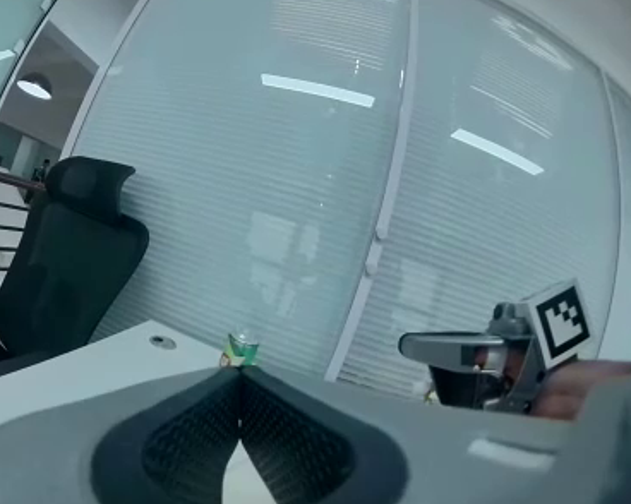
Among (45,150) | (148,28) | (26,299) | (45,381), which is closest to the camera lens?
(45,381)

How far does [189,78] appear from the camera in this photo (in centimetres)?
70.1

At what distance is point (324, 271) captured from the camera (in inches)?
28.63

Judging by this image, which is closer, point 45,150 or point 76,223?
point 76,223

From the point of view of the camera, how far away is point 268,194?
71.8 centimetres

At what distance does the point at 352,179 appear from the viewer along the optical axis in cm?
74.0

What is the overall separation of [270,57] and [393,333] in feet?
3.072

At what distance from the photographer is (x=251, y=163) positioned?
71.5 cm

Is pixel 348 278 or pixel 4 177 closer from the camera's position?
pixel 348 278

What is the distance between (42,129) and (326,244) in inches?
138.94

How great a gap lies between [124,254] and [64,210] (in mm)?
297

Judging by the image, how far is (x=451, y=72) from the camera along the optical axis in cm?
78.2

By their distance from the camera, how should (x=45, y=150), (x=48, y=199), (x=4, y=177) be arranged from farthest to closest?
(x=45, y=150) > (x=4, y=177) > (x=48, y=199)

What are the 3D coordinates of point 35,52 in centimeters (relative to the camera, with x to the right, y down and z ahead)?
(-232.5, -184.4, 103.5)

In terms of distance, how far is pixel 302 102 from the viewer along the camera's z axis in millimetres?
733

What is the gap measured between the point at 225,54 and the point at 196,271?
750 mm

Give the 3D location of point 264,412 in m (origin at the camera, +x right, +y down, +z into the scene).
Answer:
(-0.017, 0.063, 0.091)

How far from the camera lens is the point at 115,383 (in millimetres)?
316

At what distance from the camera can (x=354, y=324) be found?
27.73 inches

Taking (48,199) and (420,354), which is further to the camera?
(48,199)

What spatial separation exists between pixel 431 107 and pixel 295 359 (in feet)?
2.856

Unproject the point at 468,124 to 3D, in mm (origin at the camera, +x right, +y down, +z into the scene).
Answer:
(516, -399, 778)

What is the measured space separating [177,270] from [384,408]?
2.439 feet
